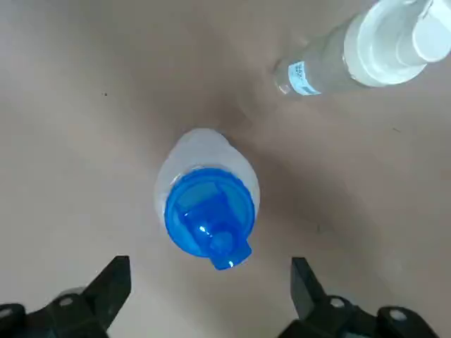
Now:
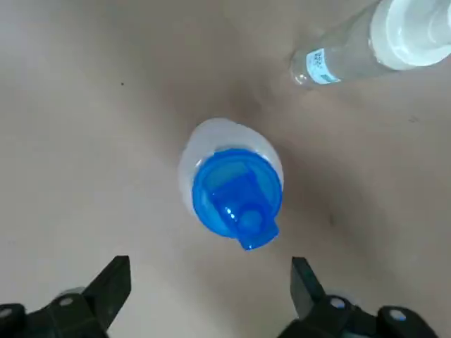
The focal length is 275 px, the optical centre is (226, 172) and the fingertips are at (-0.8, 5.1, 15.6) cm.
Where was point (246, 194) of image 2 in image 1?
[218, 215]
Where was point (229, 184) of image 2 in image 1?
[199, 204]
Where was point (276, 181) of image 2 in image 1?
[249, 202]
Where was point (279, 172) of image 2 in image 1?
[253, 191]
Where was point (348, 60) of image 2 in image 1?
[326, 75]
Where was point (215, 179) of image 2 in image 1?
[188, 199]
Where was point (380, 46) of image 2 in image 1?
[353, 63]
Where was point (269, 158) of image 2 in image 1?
[243, 177]
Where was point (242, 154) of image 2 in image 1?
[213, 173]
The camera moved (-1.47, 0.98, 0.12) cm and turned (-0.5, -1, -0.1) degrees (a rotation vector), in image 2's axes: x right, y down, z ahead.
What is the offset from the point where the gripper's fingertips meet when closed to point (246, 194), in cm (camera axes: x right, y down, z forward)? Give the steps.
Same point in image 1: (218, 215)
Lens distortion: small
With the camera's turn undone = (218, 215) rotated by (0.5, 1, 0.1) degrees = (223, 213)
Parallax in x = 223 - 246 = -23 px
Pixels from centre = 223 - 226 = -3 px
Depth = (focal length * move right - pixels from centre * move ahead) / parallax = (275 * (-1.47) - (-3) * 0.12) / (-23) = (-404.25 - (-0.36)) / (-23) = -403.89 / (-23) = 17.6 cm
Right of the camera = (x - centre x) * depth / focal length = (246 - 226) * 17.6 / 275 = 1.3 cm
Down from the camera = (y - centre y) * depth / focal length = (194 - 172) * 17.6 / 275 = 1.4 cm
From the fingertips = (right, down, depth) - fingertips = (1.3, 1.4, 17.6) - (-0.8, 5.1, 15.6) = (2.1, -3.7, 2.0) cm
If I closed now, would that point be between the fingertips? no
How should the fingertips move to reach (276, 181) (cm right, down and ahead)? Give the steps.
Same point in image 1: (249, 202)
Lens distortion: small
With the camera's turn undone = (249, 202) rotated by (0.5, 1, 0.1) degrees = (254, 200)
Parallax in x = 254 - 276 = -22 px
Pixels from centre = 254 - 226 = 28 px
Depth = (focal length * move right - pixels from centre * move ahead) / parallax = (275 * (-1.47) - 28 * 0.12) / (-22) = (-404.25 - 3.36) / (-22) = -407.61 / (-22) = 18.5 cm
Right of the camera = (x - centre x) * depth / focal length = (276 - 226) * 18.5 / 275 = 3.4 cm
Down from the camera = (y - centre y) * depth / focal length = (181 - 172) * 18.5 / 275 = 0.6 cm
From the fingertips = (right, down, depth) - fingertips = (3.4, 0.6, 18.5) - (-0.8, 5.1, 15.6) = (4.2, -4.5, 2.9) cm
If I closed now, would that point be between the fingertips? no
